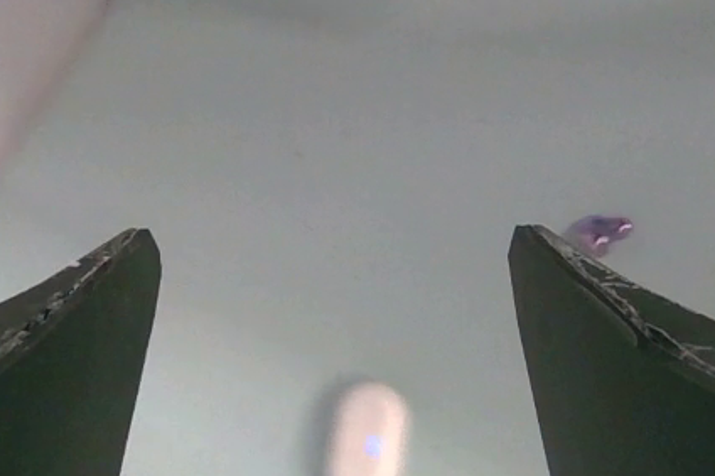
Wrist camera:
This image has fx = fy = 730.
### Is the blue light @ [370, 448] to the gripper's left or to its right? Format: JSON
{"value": "right"}

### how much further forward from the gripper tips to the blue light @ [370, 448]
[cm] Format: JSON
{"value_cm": 4.6}

